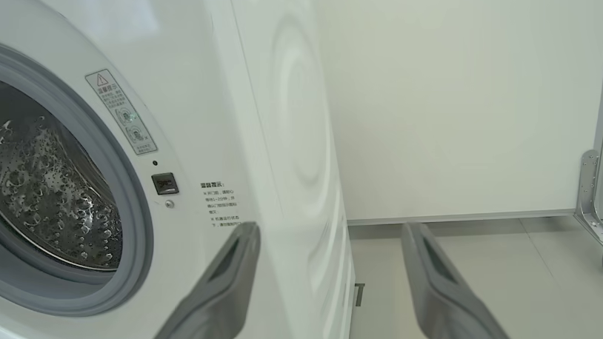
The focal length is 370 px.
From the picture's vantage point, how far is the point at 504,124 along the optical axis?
84.4 cm

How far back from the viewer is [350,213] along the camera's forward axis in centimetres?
99.1

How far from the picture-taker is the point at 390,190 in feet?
3.11

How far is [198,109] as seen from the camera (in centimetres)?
30.9

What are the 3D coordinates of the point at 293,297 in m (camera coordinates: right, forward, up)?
(-0.010, 0.382, -0.140)

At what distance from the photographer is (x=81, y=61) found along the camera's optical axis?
32.9 cm

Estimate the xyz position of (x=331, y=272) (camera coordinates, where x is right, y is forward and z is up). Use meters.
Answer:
(0.050, 0.601, -0.174)

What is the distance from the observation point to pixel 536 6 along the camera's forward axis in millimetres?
759

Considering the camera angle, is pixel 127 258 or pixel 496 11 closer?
pixel 127 258

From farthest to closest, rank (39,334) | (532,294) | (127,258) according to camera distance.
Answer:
(532,294)
(39,334)
(127,258)

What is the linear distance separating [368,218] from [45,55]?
0.80 metres

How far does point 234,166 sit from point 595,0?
830 millimetres

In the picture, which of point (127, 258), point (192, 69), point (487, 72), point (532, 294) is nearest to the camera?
point (192, 69)

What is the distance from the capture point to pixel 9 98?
1.636 ft

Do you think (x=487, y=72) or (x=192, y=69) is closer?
(x=192, y=69)

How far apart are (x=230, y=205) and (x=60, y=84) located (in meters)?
0.18

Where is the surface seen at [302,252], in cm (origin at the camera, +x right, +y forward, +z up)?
(0.0, 44.0, -10.2)

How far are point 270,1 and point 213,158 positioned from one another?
8.26 inches

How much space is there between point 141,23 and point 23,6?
108 mm

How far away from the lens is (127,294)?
1.358ft

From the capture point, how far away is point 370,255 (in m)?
0.98

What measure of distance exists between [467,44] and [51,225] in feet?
2.78

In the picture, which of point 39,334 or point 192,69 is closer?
point 192,69
